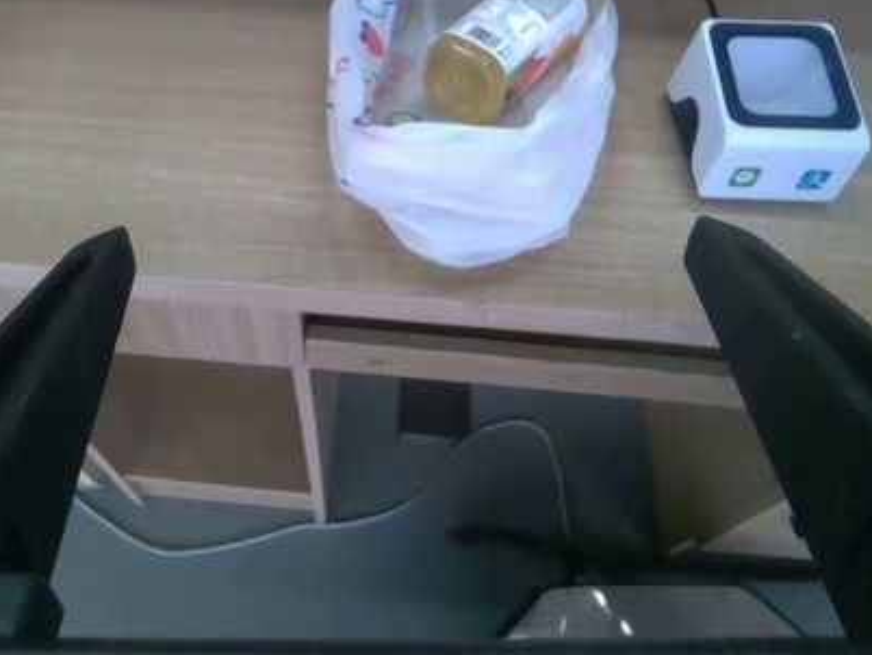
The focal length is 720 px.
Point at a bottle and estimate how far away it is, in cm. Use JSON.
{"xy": [517, 35], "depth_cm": 50.0}
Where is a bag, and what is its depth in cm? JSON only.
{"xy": [473, 189], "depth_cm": 41.5}
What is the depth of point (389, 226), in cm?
48.2
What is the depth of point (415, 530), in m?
1.06
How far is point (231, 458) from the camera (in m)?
1.01
